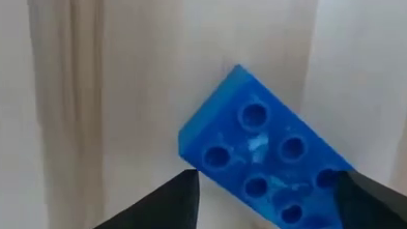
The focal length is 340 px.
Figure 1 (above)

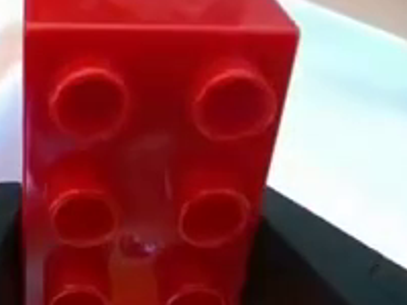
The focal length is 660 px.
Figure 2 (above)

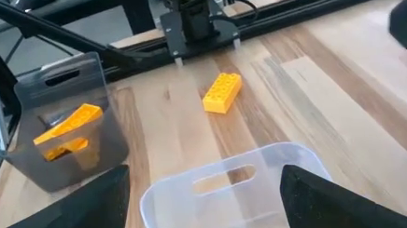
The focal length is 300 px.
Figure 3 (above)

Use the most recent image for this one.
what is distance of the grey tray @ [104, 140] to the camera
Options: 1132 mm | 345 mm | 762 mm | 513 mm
345 mm
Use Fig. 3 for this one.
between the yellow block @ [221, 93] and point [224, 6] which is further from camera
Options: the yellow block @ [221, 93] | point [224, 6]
point [224, 6]
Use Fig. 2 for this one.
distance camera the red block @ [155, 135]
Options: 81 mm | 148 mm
81 mm
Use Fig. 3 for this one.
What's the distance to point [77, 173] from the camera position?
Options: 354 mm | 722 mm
354 mm
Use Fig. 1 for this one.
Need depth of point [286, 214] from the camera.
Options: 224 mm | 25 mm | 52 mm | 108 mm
108 mm
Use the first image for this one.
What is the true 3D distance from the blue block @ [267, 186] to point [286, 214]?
14 mm
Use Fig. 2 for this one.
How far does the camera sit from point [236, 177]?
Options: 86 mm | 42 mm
86 mm
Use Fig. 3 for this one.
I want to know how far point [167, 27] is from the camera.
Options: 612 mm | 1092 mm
612 mm
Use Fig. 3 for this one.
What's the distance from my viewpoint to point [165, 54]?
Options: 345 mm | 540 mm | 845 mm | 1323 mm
540 mm
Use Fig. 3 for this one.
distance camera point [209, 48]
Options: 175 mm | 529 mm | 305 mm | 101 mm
529 mm
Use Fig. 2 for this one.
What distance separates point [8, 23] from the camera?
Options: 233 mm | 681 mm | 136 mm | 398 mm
233 mm
